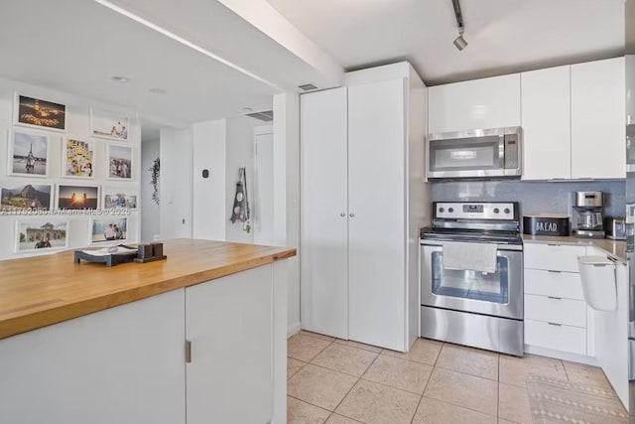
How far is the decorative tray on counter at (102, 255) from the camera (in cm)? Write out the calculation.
Edge pixels: (73, 259), (138, 252)
Actual span ~ 26.9 cm
Span in the image = sqrt((138 - 73)**2 + (259 - 252)**2) = 65 px
Focal length ~ 340 px
Distance = focal length * actual span / span in the image = 340 * 26.9 / 65 = 140.7 cm
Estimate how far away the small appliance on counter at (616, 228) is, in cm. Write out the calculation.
Edge pixels: (615, 217), (615, 239)
Actual span ~ 17.6 cm
Span in the image = 239 - 217 = 22 px
Distance = focal length * actual span / span in the image = 340 * 17.6 / 22 = 272.0 cm
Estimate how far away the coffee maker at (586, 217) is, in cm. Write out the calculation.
Edge pixels: (588, 191), (588, 237)
Actual span ~ 37.9 cm
Span in the image = 237 - 191 = 46 px
Distance = focal length * actual span / span in the image = 340 * 37.9 / 46 = 280.1 cm
